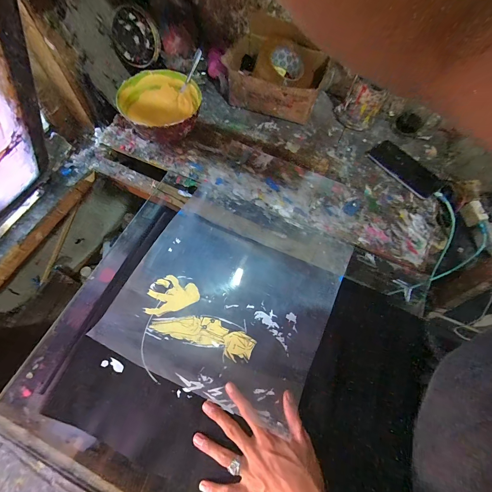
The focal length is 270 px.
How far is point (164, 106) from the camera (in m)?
0.547
